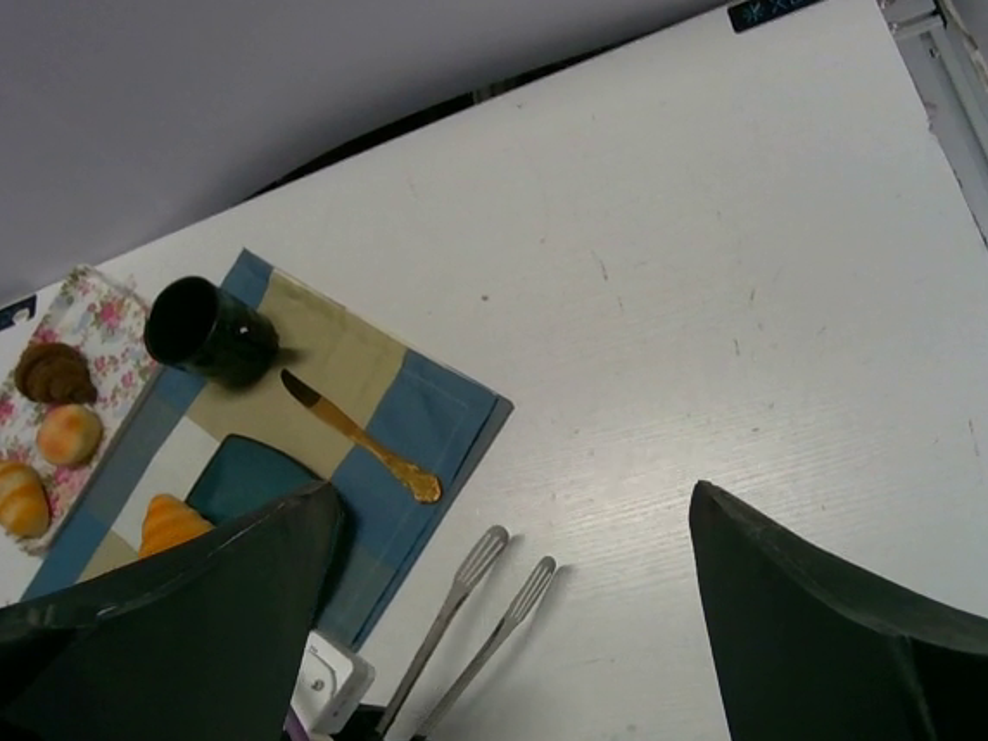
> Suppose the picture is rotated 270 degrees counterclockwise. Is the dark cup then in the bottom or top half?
top
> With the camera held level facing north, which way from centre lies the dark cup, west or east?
west
